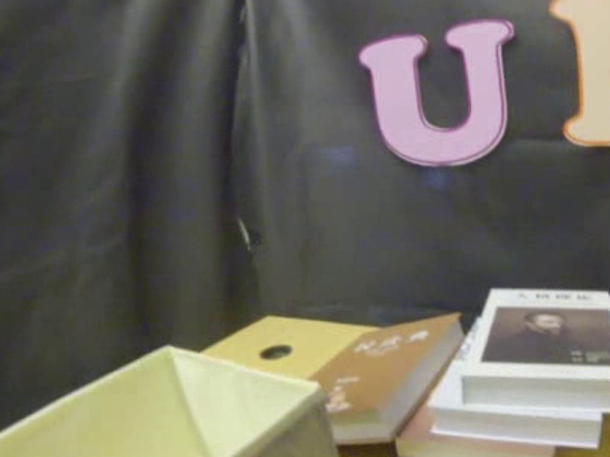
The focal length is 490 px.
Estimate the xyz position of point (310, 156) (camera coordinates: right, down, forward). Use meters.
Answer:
(0.004, -0.179, 1.067)

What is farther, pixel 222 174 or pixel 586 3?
pixel 222 174

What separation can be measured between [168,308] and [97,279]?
0.189m

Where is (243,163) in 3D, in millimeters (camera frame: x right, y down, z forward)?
(-146, -173, 1133)

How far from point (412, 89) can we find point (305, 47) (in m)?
0.298

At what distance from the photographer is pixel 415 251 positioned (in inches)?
37.13

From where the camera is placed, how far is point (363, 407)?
1.481 feet

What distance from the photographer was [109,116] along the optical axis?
3.054 feet

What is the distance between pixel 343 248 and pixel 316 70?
450 mm

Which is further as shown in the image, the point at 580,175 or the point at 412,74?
the point at 412,74

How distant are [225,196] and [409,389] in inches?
29.59

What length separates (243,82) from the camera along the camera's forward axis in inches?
43.55

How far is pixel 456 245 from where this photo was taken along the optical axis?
88.8cm

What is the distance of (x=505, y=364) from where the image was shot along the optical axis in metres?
0.413

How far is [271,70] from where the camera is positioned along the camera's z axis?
42.59 inches

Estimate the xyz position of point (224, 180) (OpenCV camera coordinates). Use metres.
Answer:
(-0.186, -0.130, 1.119)

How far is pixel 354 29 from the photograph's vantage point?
974 mm

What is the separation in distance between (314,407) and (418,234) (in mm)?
669

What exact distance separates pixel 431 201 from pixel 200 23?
71.9cm

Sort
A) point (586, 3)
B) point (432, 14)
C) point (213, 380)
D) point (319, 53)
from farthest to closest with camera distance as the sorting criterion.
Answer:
point (319, 53), point (432, 14), point (586, 3), point (213, 380)

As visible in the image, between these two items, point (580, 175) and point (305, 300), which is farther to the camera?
point (305, 300)

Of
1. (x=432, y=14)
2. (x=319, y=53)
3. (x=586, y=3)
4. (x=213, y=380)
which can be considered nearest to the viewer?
(x=213, y=380)

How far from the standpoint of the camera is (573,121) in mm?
718
